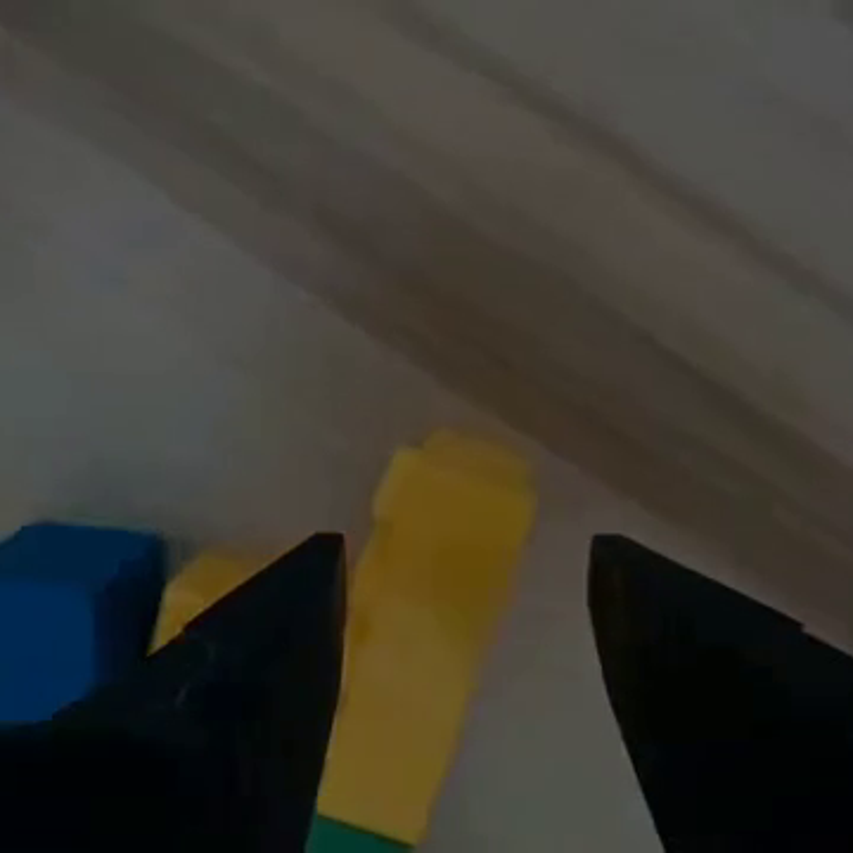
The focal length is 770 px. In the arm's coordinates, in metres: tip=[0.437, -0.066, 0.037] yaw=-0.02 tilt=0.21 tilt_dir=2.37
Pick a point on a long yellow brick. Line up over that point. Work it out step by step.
Long yellow brick: at (434, 605)
Going straight down, the gripper lands at: (480, 537)
Gap right in the picture: about -0.007 m
Gap up in the picture: about -0.012 m
Picture right, in the arm's axes = (cos(yaw), sin(yaw)) = (cos(-0.02), sin(-0.02)) = (1.000, -0.020)
Picture up, in the arm's axes = (-sin(yaw), cos(yaw)) = (0.020, 1.000)
Move = gap right * picture right + gap up * picture up = -0.007 * (1.000, -0.020) + (-0.012) * (0.020, 1.000) = (-0.007, -0.012) m
Target = tip + move = (0.437, -0.066) + (-0.007, -0.012) = (0.430, -0.078) m
Length of the move = sqrt((-0.007)^2 + (-0.012)^2) = 0.014 m
Lined up before moving (within 0.02 m)? 0.014 < 0.02, so yes
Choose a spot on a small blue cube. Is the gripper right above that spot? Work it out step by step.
Small blue cube: at (53, 612)
Going straight down, the gripper lands at: (480, 537)
Gap right in the picture: about -0.074 m
Gap up in the picture: about -0.018 m
Picture right, in the arm's axes = (cos(yaw), sin(yaw)) = (cos(-0.02), sin(-0.02)) = (1.000, -0.020)
Picture up, in the arm's axes = (-sin(yaw), cos(yaw)) = (0.020, 1.000)
Move = gap right * picture right + gap up * picture up = -0.074 * (1.000, -0.020) + (-0.018) * (0.020, 1.000) = (-0.074, -0.017) m
Target = tip + move = (0.437, -0.066) + (-0.074, -0.017) = (0.363, -0.083) m
Length of the move = sqrt((-0.074)^2 + (-0.017)^2) = 0.076 m
Lined up (within 0.02 m)? 0.076 >= 0.02, so no
